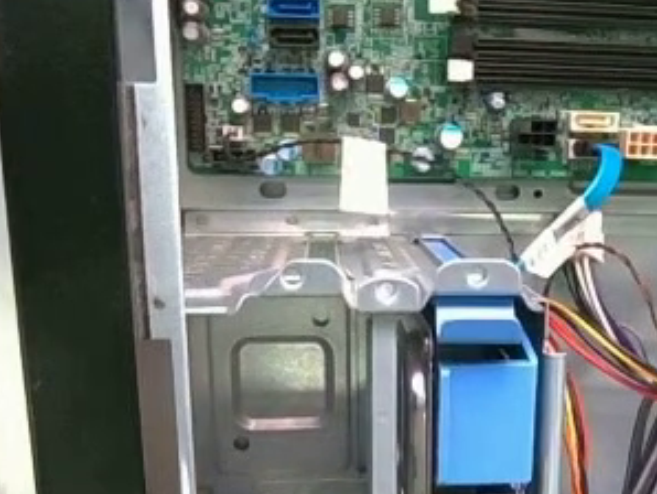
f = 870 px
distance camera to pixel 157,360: 17 centimeters
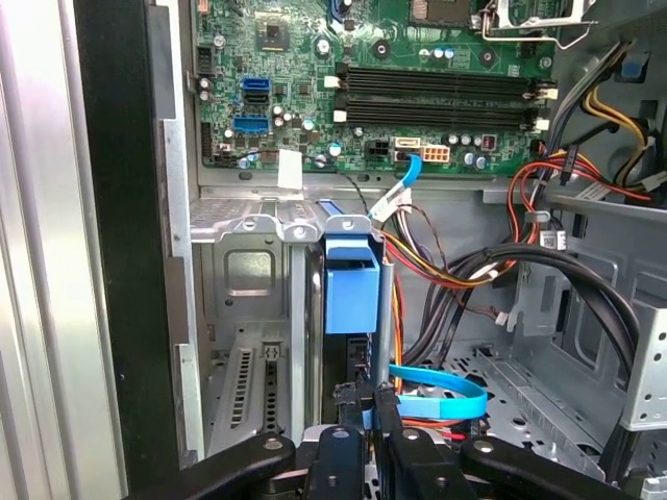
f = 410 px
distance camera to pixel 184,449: 16 centimeters
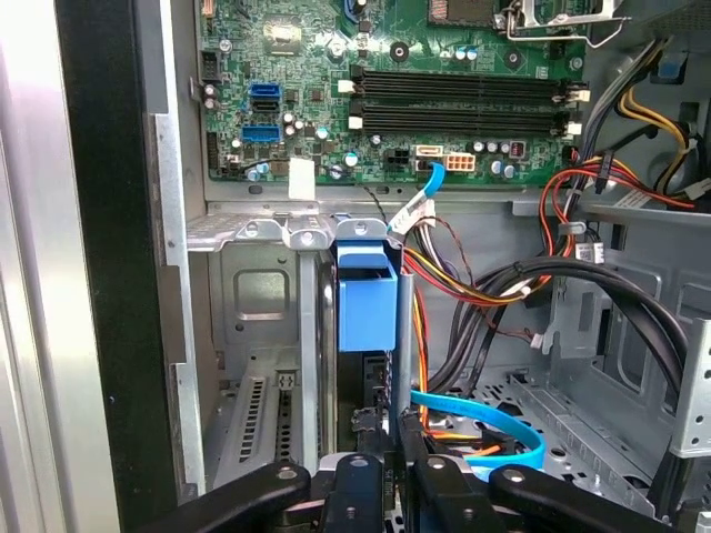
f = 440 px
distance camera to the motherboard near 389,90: 28 centimeters
